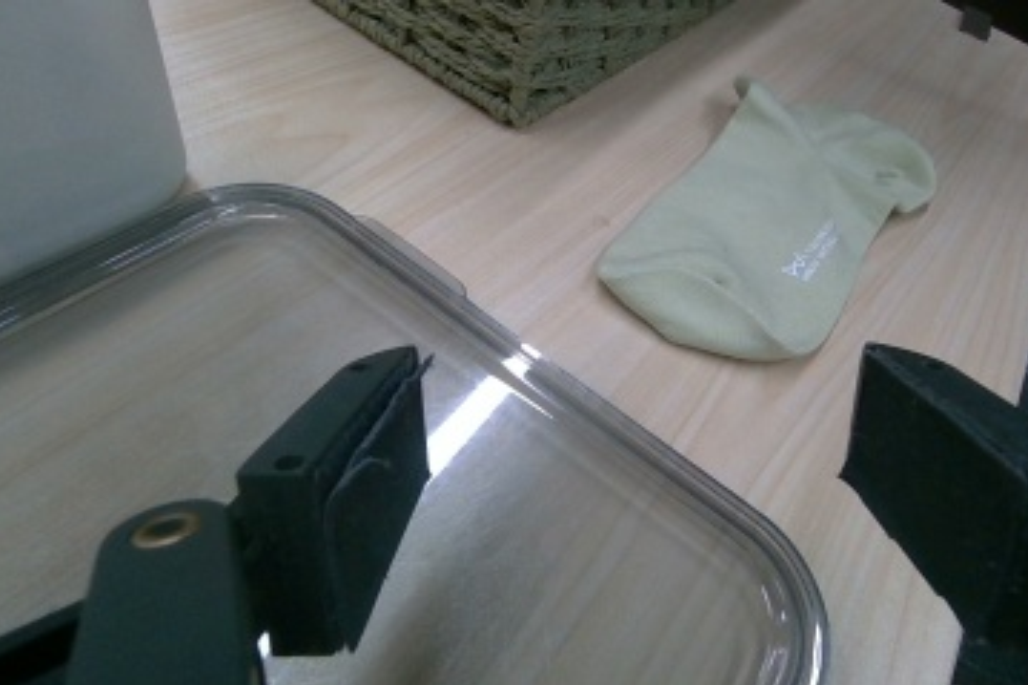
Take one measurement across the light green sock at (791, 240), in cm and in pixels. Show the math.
Actual size ≈ 7.7 cm
Edge pixels: (694, 164), (852, 287)
Apparent size = √((852 − 694)² + (287 − 164)²) = 200 px
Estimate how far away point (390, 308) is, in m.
0.175
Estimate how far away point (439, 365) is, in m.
0.168
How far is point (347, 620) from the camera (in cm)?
6.9
